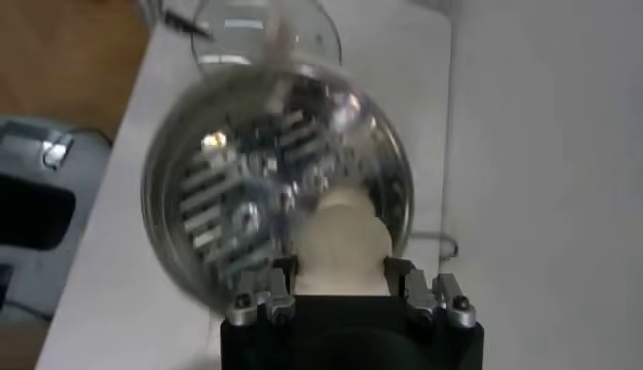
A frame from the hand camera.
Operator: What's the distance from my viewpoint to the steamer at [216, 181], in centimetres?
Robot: 40 centimetres or so.
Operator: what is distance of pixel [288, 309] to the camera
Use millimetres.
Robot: About 147 millimetres from the camera.
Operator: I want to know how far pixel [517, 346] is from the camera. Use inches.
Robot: I'd say 17 inches.
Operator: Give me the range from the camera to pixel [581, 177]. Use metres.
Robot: Depth: 0.39 metres.
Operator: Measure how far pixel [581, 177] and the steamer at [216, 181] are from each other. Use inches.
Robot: They're about 17 inches apart.
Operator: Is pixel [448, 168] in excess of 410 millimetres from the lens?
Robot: Yep
